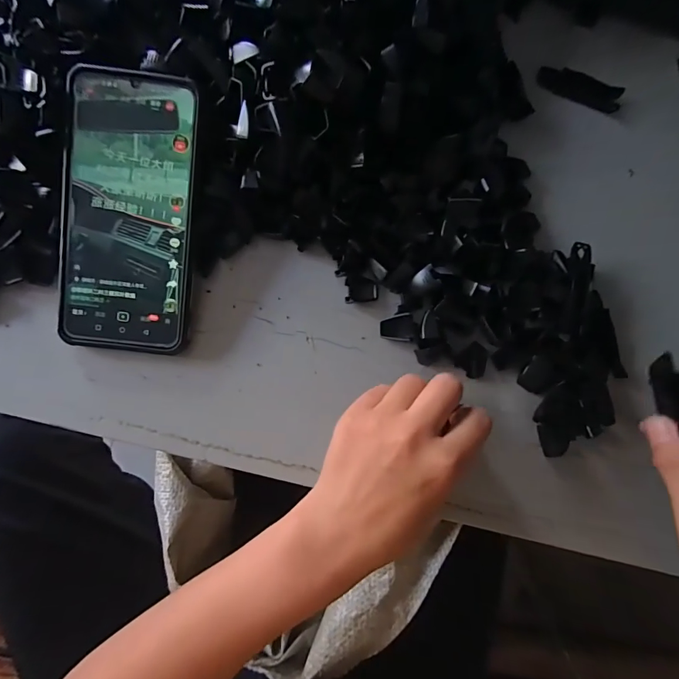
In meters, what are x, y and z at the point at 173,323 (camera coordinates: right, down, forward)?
(-0.106, -0.010, 0.262)

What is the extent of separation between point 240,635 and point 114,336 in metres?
0.190

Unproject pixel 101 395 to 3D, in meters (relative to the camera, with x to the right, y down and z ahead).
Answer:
(-0.156, 0.037, 0.267)

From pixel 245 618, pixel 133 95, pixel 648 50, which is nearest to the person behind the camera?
pixel 245 618

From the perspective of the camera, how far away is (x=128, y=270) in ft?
0.850

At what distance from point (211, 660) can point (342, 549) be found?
0.093 metres

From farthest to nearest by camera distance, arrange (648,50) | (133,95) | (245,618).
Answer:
(648,50) > (133,95) > (245,618)

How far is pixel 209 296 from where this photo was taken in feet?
0.925

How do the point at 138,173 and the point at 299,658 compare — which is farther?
the point at 299,658

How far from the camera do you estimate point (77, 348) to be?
0.268 meters

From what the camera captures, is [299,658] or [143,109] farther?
[299,658]

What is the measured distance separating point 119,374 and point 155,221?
0.103m

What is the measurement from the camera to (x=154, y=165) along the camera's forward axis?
9.96 inches

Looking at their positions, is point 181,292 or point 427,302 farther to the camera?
point 427,302

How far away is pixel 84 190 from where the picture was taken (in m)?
0.252

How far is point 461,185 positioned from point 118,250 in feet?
0.754

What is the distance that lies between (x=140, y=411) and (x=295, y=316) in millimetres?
120

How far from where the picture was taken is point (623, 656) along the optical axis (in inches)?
19.99

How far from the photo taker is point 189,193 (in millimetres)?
256

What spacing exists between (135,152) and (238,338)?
0.130m

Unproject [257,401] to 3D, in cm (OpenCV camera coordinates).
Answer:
(-5.5, 4.2, 27.4)

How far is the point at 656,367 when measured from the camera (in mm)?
228

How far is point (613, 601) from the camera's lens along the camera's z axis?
0.531 meters
